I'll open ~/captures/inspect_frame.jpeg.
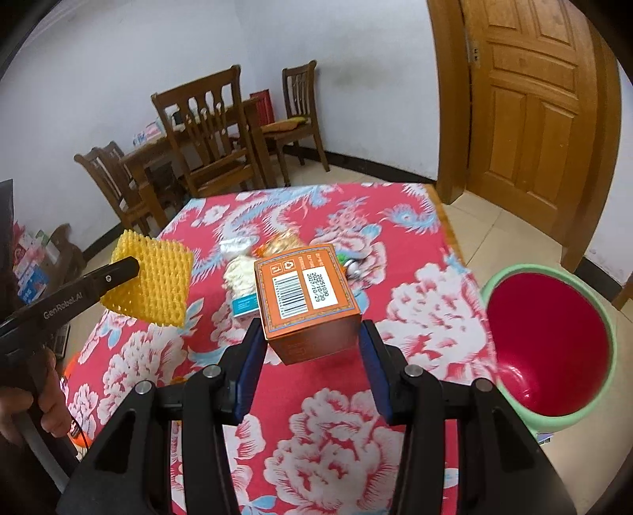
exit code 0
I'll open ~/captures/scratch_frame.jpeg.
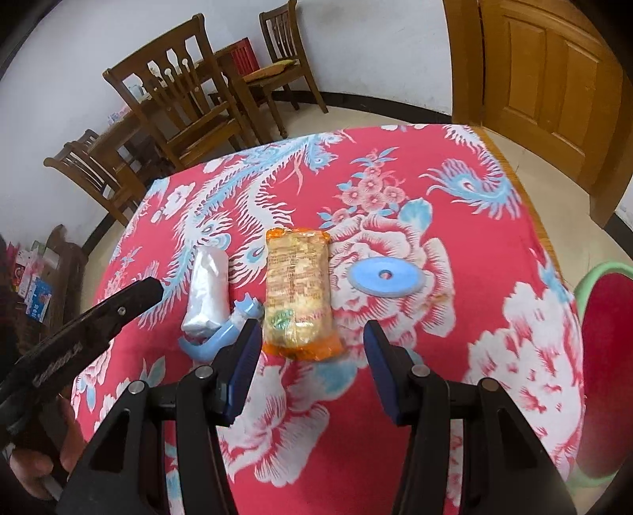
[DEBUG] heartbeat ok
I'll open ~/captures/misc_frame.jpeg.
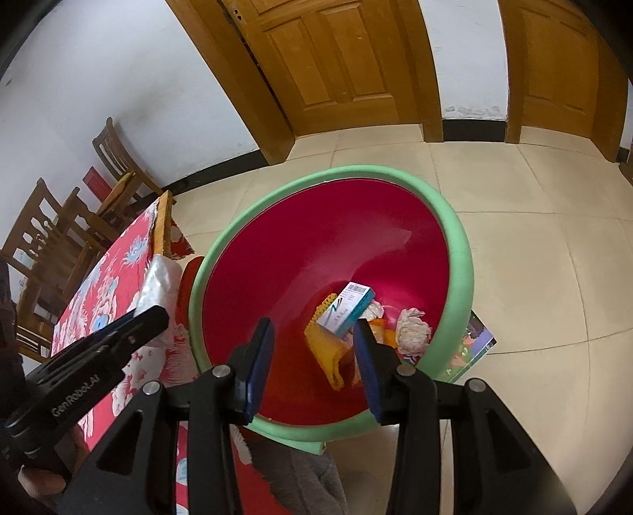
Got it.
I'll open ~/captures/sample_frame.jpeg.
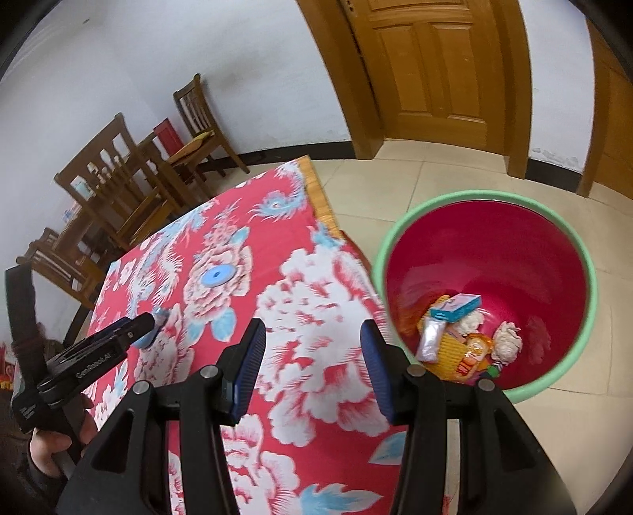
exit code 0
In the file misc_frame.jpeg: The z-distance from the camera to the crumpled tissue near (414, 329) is 305 millimetres.
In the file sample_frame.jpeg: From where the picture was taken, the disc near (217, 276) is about 274 millimetres away.
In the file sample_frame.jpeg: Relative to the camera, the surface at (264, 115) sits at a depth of 1371 millimetres.
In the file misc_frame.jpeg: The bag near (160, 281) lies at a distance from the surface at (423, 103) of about 1146 millimetres.
